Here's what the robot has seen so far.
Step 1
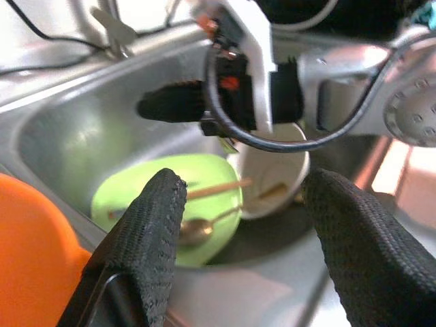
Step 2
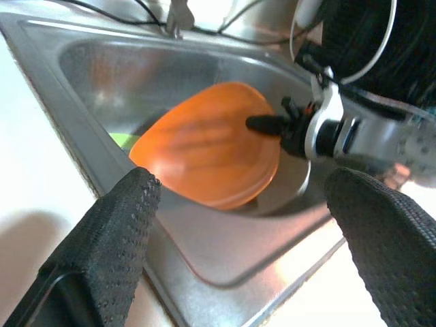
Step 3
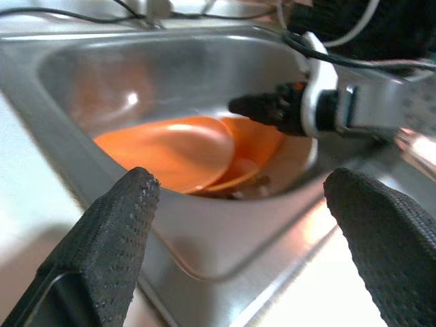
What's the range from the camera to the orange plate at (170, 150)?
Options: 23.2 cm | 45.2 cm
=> 45.2 cm
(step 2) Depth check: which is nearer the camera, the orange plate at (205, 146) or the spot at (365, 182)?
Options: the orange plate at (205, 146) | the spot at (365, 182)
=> the spot at (365, 182)
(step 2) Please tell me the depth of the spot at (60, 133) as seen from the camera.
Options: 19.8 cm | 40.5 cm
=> 19.8 cm
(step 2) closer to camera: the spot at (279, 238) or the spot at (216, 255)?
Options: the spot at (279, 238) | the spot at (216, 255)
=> the spot at (216, 255)
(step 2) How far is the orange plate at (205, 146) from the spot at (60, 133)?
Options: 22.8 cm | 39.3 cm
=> 22.8 cm
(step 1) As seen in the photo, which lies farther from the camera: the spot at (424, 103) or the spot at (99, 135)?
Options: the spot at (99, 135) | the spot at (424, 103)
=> the spot at (99, 135)
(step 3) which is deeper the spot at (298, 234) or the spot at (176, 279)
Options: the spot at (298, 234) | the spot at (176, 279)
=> the spot at (298, 234)
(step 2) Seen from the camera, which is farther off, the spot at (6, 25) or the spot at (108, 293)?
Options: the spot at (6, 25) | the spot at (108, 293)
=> the spot at (6, 25)
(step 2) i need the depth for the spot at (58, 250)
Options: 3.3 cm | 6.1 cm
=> 6.1 cm
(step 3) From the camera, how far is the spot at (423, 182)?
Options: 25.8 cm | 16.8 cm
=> 25.8 cm
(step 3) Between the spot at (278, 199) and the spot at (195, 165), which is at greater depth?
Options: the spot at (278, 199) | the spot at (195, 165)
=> the spot at (195, 165)
